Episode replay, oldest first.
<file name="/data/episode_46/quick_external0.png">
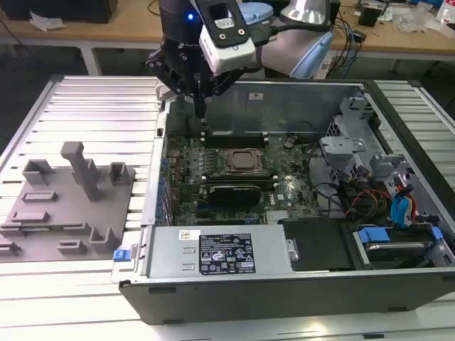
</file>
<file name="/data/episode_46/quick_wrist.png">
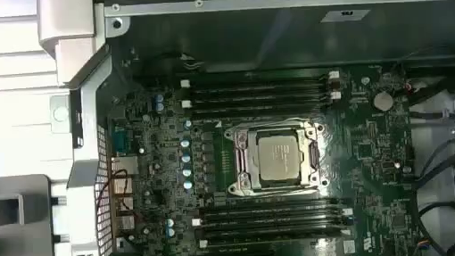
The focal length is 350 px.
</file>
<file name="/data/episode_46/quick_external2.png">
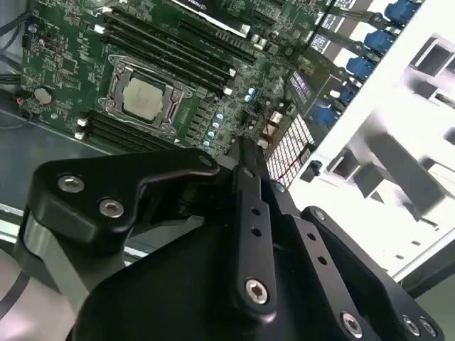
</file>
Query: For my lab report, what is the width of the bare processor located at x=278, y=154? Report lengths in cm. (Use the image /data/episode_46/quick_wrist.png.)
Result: Approximately 4.2 cm
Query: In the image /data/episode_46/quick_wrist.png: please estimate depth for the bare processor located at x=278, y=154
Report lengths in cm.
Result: Approximately 35.3 cm
